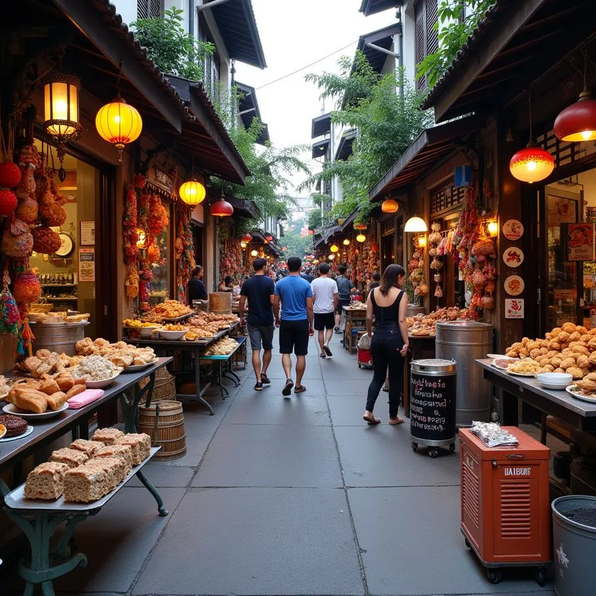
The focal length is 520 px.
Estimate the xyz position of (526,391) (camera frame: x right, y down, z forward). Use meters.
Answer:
(1.87, 0.76, 4.31)

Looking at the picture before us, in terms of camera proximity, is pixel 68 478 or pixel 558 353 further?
pixel 558 353

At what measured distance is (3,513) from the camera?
4.13m

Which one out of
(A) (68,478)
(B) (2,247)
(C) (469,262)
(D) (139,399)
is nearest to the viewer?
(A) (68,478)

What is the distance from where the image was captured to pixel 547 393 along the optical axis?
12.6 feet

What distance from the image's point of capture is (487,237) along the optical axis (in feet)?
24.5

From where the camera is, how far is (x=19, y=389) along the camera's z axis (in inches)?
134

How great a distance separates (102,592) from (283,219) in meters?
18.6

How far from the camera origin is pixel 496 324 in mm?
7279

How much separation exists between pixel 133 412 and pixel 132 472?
5.68 feet

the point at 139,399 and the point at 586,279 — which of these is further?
the point at 586,279

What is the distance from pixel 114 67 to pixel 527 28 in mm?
3884

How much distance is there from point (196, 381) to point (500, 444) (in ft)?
16.7

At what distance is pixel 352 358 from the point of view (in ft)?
42.9

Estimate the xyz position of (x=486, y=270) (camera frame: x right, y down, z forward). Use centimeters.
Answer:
(265, -38, 739)

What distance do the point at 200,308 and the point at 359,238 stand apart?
27.2 feet

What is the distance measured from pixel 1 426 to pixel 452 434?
4494 millimetres

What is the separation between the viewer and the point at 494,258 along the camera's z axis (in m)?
7.36

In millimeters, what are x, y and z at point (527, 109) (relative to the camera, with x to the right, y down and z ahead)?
(2911, -2397, 6651)

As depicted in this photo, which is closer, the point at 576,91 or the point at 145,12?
the point at 576,91

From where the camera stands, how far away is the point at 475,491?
11.6 feet

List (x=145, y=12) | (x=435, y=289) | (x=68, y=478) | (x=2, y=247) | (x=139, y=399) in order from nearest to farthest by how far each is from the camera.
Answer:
1. (x=68, y=478)
2. (x=2, y=247)
3. (x=139, y=399)
4. (x=145, y=12)
5. (x=435, y=289)

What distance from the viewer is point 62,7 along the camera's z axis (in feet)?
11.7
